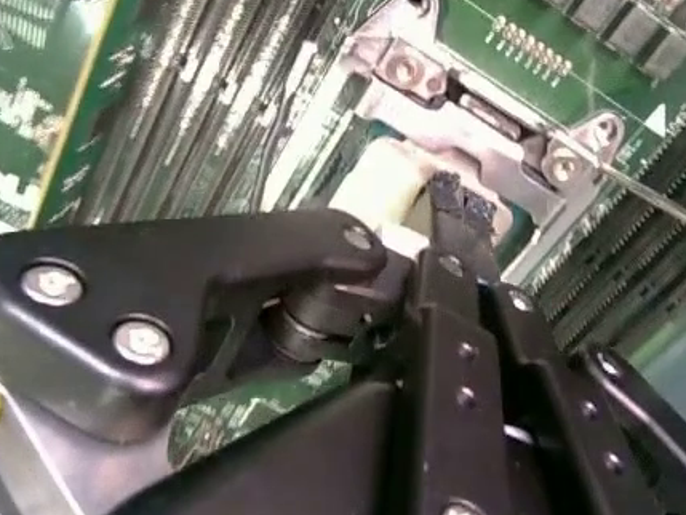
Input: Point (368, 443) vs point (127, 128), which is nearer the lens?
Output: point (368, 443)
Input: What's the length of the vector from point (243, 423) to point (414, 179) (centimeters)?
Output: 11.0 cm
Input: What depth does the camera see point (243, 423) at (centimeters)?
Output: 21.9 cm
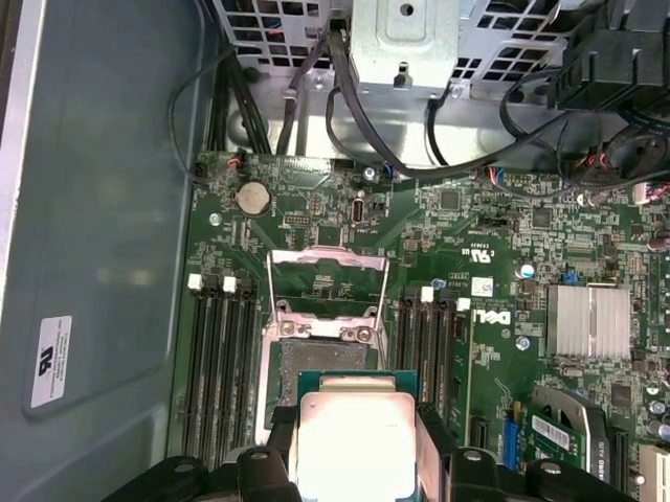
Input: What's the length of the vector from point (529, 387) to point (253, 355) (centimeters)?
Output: 16.8 cm
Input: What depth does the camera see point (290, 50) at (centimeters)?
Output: 25.7 cm
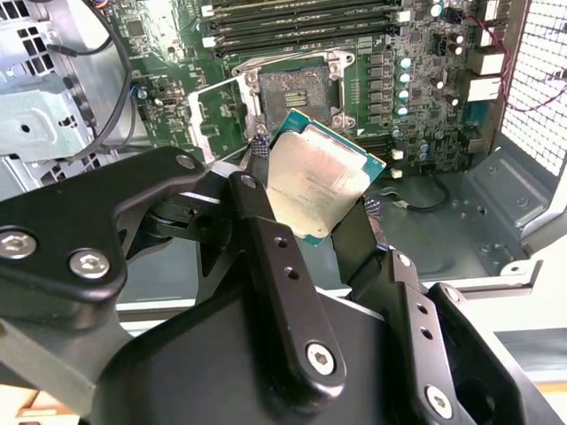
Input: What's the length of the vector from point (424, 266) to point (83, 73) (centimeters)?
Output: 33.3 cm
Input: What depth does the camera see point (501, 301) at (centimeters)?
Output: 23.3 cm
